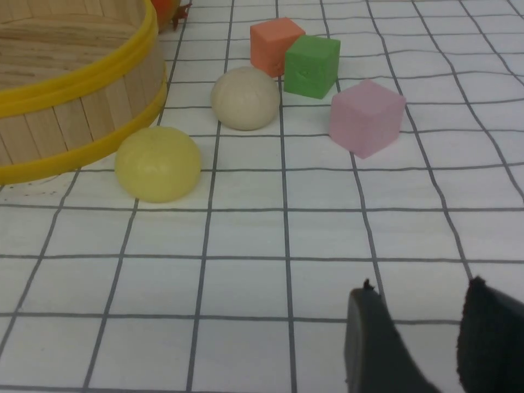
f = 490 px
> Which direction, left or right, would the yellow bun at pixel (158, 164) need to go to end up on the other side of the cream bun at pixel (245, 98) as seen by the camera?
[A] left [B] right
B
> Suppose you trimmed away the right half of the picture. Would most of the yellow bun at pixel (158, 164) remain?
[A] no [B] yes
B
